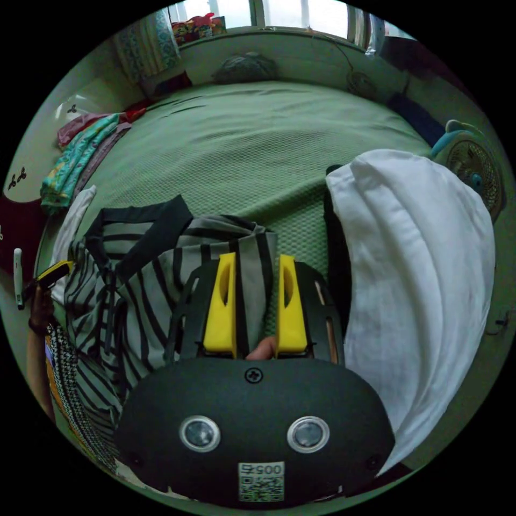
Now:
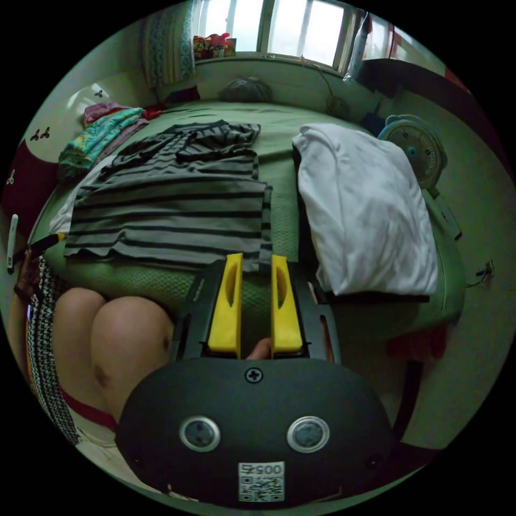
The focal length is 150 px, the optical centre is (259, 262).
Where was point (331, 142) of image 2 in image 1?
[434, 356]
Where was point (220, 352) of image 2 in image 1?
on the gripper
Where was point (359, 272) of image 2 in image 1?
moved
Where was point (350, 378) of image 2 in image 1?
on the gripper
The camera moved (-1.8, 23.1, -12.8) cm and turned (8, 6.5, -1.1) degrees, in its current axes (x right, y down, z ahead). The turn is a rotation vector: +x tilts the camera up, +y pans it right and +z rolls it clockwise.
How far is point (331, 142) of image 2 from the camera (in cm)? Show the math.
Match in image 1: (434, 356)
Lens distortion: too large to triangulate
Estimated depth ≈ 16.4 cm
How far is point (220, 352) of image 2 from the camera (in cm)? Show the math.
Match in image 1: it moves with the camera, so can't triangulate
Estimated depth ≈ 6.0 cm
